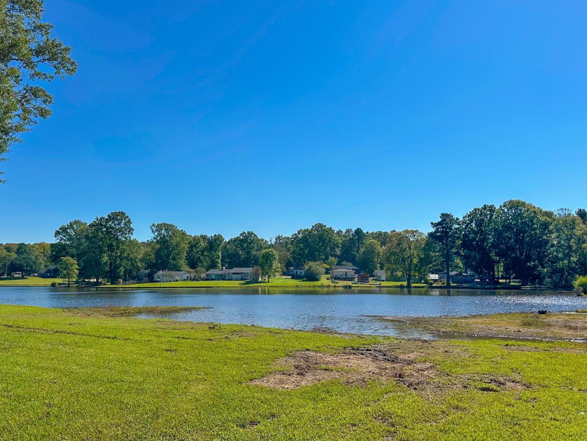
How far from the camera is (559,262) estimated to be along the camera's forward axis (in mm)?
80677

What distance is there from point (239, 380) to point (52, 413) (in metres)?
4.13

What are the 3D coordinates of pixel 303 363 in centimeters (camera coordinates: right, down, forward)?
(31, 454, 1206)

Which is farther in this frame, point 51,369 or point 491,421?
point 51,369

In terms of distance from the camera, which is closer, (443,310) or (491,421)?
(491,421)

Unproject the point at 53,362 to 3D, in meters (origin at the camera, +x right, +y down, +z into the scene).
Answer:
(-6.84, 4.03, 10.69)

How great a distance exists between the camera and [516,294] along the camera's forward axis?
67080 mm

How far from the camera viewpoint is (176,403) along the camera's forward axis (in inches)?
311

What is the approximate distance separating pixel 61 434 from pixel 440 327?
2290cm

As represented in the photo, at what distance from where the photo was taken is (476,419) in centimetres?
733

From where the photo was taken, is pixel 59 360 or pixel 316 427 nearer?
pixel 316 427

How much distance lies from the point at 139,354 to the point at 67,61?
42.7ft

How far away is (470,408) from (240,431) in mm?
4764

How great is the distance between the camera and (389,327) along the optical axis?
25.6 meters

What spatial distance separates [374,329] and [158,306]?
86.3ft

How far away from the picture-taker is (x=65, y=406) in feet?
25.1

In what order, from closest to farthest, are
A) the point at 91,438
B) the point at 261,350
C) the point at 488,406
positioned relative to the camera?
the point at 91,438, the point at 488,406, the point at 261,350

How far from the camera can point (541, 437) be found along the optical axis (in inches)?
258

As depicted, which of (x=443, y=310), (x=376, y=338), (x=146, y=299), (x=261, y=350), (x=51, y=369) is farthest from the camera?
(x=146, y=299)

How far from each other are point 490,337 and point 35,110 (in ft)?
82.2

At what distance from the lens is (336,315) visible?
3308 centimetres

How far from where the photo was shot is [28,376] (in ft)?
30.6

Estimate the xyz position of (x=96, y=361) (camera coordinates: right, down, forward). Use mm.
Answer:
(-5748, 4105, 10981)
